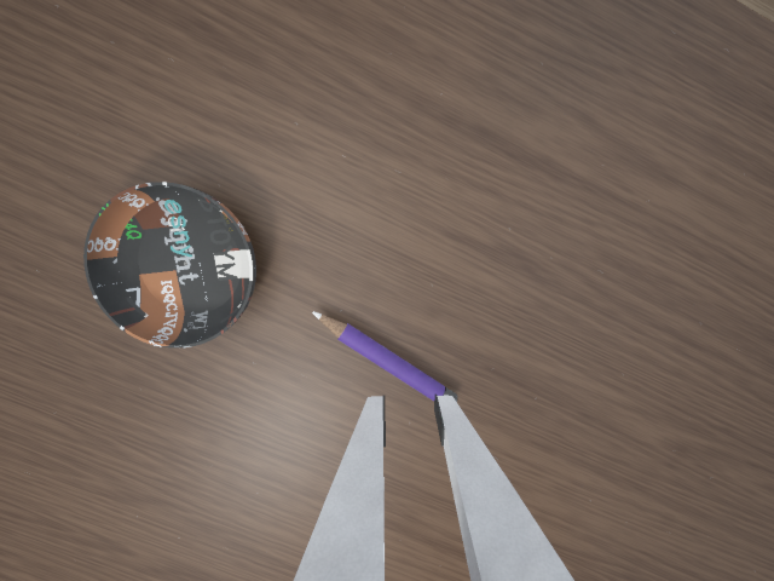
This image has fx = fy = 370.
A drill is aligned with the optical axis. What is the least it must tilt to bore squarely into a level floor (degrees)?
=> 10 deg
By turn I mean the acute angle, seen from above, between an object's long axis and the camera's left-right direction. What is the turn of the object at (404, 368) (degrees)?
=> 34 deg
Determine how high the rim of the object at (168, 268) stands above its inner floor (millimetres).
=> 28 mm
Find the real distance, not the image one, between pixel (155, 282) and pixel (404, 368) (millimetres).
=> 195 mm
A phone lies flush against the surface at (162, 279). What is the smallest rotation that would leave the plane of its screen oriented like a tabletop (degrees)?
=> 0 deg
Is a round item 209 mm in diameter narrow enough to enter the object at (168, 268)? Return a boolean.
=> false
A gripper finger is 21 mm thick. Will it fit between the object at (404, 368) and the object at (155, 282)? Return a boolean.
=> true
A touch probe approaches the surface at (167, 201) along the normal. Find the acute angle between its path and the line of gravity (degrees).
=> 46 deg
